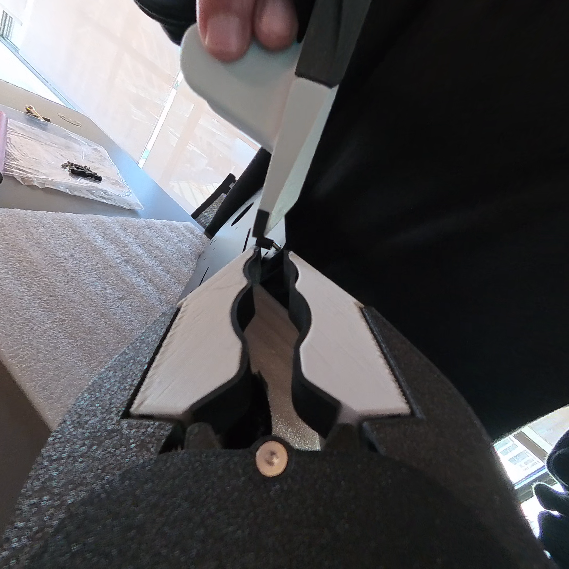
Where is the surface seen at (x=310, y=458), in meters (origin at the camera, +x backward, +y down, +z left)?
(-0.053, 0.032, -0.005)

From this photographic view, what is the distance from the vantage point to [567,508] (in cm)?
23.0

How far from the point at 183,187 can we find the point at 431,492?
2616mm

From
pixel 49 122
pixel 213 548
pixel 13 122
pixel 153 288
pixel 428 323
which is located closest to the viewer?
pixel 213 548

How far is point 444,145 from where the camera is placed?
23.7cm

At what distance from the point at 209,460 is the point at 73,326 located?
0.177 meters

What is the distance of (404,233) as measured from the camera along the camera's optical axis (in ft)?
0.888

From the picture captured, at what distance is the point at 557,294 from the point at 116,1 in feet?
11.930

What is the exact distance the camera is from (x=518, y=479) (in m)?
1.827

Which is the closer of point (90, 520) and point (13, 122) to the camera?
point (90, 520)

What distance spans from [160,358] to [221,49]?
103mm

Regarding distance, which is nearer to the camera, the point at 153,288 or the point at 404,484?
the point at 404,484

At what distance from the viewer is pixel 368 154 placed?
0.273 m

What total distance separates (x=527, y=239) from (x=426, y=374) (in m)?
0.217

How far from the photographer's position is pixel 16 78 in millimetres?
2996

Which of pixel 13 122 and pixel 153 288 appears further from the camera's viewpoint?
pixel 13 122

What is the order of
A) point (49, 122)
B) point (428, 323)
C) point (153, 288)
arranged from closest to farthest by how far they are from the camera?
point (153, 288) < point (428, 323) < point (49, 122)

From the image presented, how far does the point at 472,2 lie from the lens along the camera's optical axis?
0.208 m

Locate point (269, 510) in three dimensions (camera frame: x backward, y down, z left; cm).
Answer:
(-4.6, 3.6, 0.2)

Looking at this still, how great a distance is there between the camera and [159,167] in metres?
2.402

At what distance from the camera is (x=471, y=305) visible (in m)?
0.250

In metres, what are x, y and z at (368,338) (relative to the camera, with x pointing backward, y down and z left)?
(-0.084, 0.016, -0.025)

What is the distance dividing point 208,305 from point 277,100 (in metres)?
0.080
